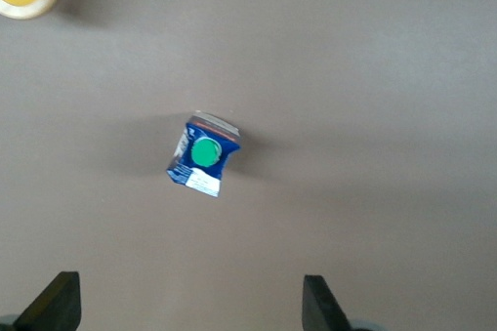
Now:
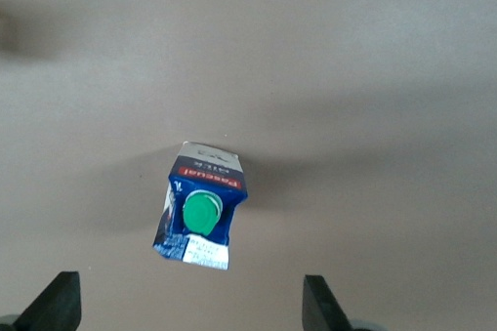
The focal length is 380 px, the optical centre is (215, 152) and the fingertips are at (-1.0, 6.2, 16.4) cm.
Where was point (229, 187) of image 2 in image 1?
[228, 140]
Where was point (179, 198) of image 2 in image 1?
[190, 141]
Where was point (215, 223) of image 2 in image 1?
[213, 163]
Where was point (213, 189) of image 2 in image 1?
[216, 139]
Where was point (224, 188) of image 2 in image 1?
[224, 140]
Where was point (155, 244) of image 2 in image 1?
[168, 170]
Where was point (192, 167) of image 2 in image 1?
[203, 123]
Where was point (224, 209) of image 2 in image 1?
[221, 154]
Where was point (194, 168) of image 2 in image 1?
[204, 124]
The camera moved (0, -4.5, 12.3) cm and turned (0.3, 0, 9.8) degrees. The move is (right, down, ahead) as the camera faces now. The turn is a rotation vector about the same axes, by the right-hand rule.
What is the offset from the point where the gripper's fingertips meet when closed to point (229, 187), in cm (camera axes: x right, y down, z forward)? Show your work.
In image 1: (228, 140)
Lens distortion: small
Corrected for the turn = (228, 140) rotated by (-0.3, 0, -9.8) degrees = (226, 140)
Shift in y = 140 - 187 = -47 px
Pixels from centre = 140 - 152 = -12 px
Depth = (focal length * move down - pixels from centre * move ahead) / shift = (380 * (-4.5) - (-12) * 12.3) / (-47) = (-1710 - (-147.6)) / (-47) = -1562.4 / (-47) = 33.2 cm
Right of the camera = (x - centre x) * depth / focal length = (229 - 215) * 33.2 / 380 = 1.2 cm
Down from the camera = (y - centre y) * depth / focal length = (187 - 152) * 33.2 / 380 = 3.1 cm
From the fingertips = (right, down, depth) - fingertips = (1.2, 3.1, 33.2) - (-1.0, 6.2, 16.4) = (2.2, -3.1, 16.8) cm
Between the fingers? no
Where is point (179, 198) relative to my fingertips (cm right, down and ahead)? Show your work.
In image 1: (190, 141)
Lens distortion: small
Corrected for the turn = (190, 141) rotated by (-0.3, 0, -9.8) degrees = (189, 147)
Shift in y = 147 - 198 = -51 px
Pixels from centre = 147 - 152 = -5 px
Depth = (focal length * move down - pixels from centre * move ahead) / shift = (380 * (-4.5) - (-5) * 12.3) / (-51) = (-1710 - (-61.5)) / (-51) = -1648.5 / (-51) = 32.3 cm
Right of the camera = (x - centre x) * depth / focal length = (179 - 215) * 32.3 / 380 = -3.1 cm
Down from the camera = (y - centre y) * depth / focal length = (198 - 152) * 32.3 / 380 = 3.9 cm
From the fingertips = (right, down, depth) - fingertips = (-3.1, 3.9, 32.3) - (-1.0, 6.2, 16.4) = (-2.1, -2.3, 15.9) cm
Between the fingers? no
